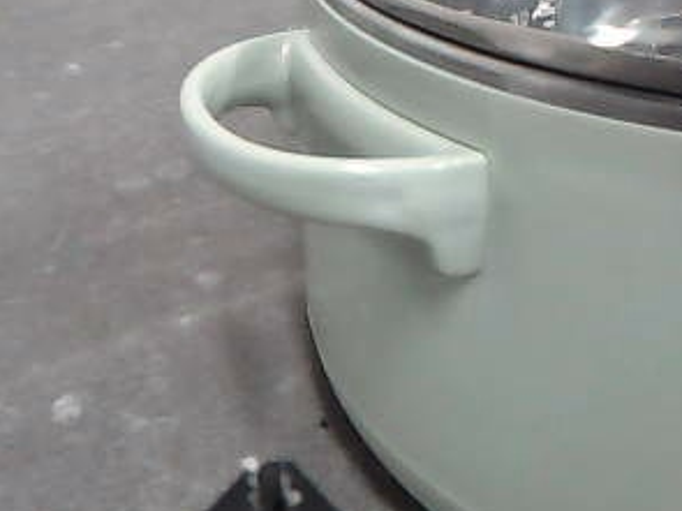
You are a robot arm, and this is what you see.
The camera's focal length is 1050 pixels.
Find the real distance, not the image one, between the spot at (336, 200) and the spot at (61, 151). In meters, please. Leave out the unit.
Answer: 0.309
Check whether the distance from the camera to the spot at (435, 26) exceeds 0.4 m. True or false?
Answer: false
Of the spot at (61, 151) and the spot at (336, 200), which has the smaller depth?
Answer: spot at (336, 200)
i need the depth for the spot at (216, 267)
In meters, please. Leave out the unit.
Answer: 0.380
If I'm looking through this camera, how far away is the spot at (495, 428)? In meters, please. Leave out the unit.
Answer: 0.216
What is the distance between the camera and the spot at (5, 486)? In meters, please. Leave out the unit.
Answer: 0.293
